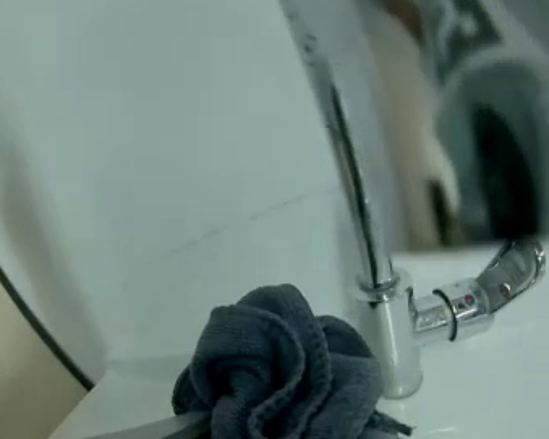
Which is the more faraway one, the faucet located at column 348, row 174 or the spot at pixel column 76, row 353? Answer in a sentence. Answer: The spot at pixel column 76, row 353 is further.
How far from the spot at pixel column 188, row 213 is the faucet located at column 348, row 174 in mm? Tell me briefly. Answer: Roughly 188 mm in a straight line.
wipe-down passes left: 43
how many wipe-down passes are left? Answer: 43 passes
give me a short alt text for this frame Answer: A bunched-up dark cloth in front of a chrome faucet against a white surface, with a blurry object at the upper right.
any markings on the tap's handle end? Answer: Yes, there are small colored dots, including a red one, on the chrome near the lever.
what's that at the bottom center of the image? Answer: It's a crumpled dark blue-gray cloth.
